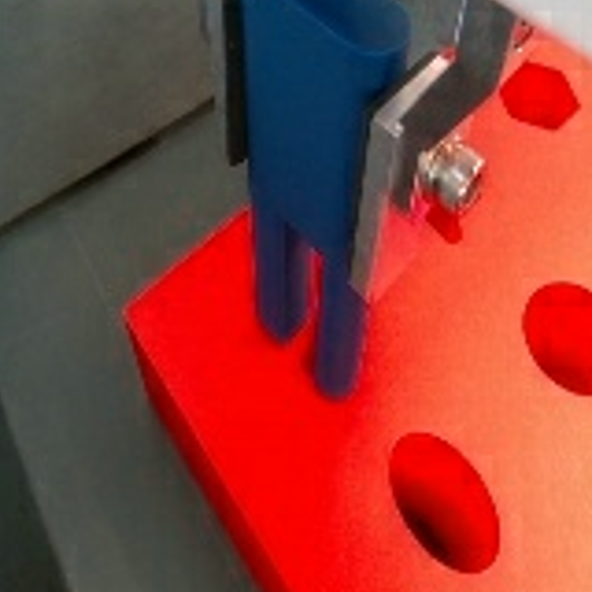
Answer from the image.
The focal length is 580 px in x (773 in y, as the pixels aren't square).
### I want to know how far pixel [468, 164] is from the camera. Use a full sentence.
Looking through the camera, pixel [468, 164] is about 4.3 inches away.

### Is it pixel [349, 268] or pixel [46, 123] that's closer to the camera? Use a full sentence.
Of pixel [349, 268] and pixel [46, 123], nearest the camera position is pixel [349, 268].

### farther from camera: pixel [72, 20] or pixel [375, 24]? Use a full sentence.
For pixel [72, 20] versus pixel [375, 24], the deeper object is pixel [72, 20].

